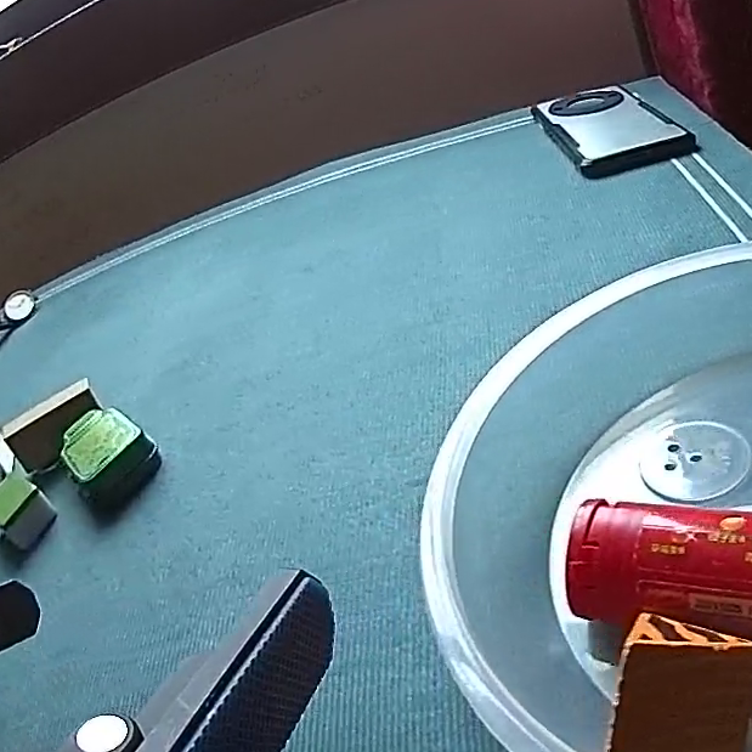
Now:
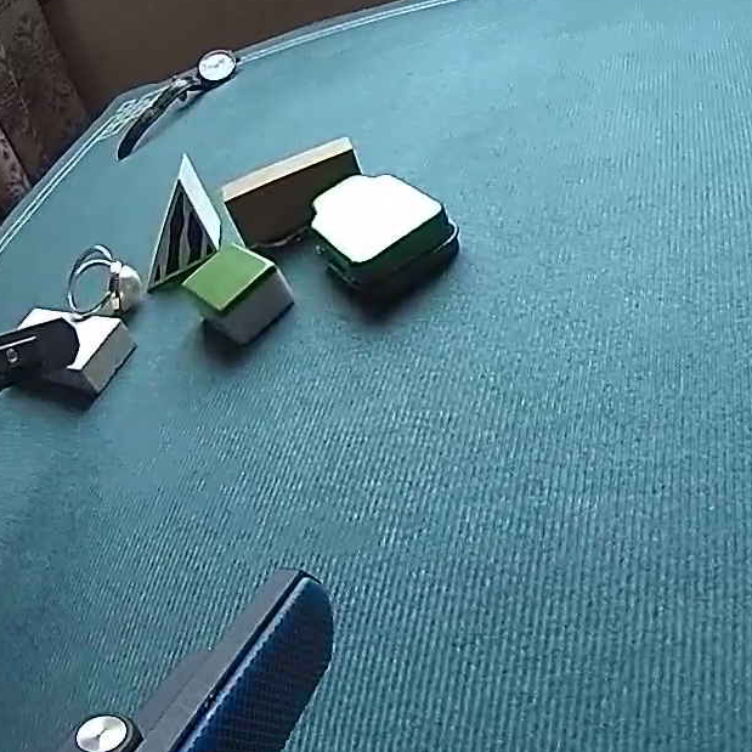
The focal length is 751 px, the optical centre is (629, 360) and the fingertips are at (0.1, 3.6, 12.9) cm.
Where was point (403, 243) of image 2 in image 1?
[114, 465]
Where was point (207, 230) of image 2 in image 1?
out of view
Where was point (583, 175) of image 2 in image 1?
[250, 387]
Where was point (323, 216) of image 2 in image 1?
[67, 447]
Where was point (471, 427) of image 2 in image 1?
[154, 596]
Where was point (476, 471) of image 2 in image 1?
[153, 628]
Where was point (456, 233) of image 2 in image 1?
[157, 450]
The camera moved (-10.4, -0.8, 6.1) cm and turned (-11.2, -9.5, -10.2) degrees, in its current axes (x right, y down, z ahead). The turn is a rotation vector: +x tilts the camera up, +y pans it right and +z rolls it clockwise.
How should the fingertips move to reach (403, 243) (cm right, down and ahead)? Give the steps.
Match in image 1: (114, 465)
Lens distortion: too large to triangulate
Depth ~ 25.2 cm
Right of the camera ~ -7.9 cm
Down from the camera ~ -4.1 cm
From the fingertips = (right, down, depth) - fingertips = (-7.9, -4.1, 25.2) - (0.1, 3.6, 12.9) = (-8.0, -7.7, 12.3) cm
Would closing now pinch that exact spot? no
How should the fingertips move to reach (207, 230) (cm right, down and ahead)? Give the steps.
Match in image 1: out of view, so can't triangulate
Depth ~ 29.4 cm
Right of the camera ~ -18.9 cm
Down from the camera ~ -5.8 cm
From the fingertips = (right, down, depth) - fingertips = (-18.9, -5.8, 29.4) - (0.1, 3.6, 12.9) = (-19.0, -9.4, 16.5) cm
Would closing now pinch that exact spot? no
